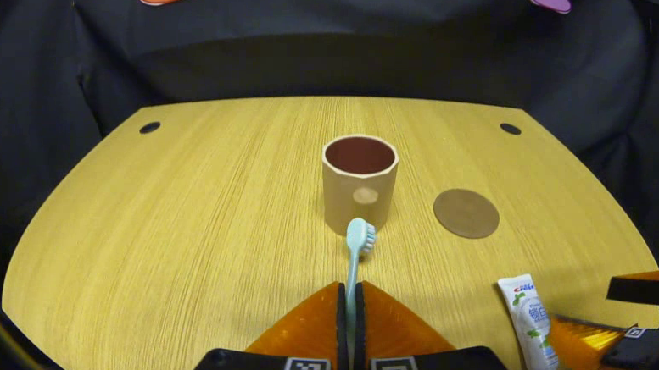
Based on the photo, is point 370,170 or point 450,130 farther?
point 450,130

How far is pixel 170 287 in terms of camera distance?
22.1cm

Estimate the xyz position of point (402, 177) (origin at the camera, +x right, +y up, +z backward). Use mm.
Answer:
(98, 11, -355)

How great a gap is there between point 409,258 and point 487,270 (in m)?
0.087

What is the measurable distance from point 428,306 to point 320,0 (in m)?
0.604

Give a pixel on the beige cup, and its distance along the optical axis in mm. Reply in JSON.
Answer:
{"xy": [360, 181], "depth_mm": 218}

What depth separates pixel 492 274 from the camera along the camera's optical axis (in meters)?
0.230

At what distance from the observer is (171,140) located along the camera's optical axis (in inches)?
17.21

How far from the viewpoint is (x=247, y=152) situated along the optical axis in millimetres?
403

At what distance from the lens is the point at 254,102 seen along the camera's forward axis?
0.558 meters

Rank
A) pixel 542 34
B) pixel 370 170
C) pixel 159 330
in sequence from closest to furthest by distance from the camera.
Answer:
pixel 159 330
pixel 370 170
pixel 542 34

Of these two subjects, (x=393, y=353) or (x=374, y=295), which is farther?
(x=374, y=295)

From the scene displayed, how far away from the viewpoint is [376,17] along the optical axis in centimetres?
45.3

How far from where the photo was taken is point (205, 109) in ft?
1.777

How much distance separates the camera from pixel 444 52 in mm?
500

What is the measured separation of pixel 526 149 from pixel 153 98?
896 millimetres

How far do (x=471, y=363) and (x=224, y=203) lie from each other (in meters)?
0.313

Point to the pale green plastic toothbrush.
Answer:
[354, 265]

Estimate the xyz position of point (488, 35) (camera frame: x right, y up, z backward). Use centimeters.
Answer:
(35.5, 38.7, -44.8)
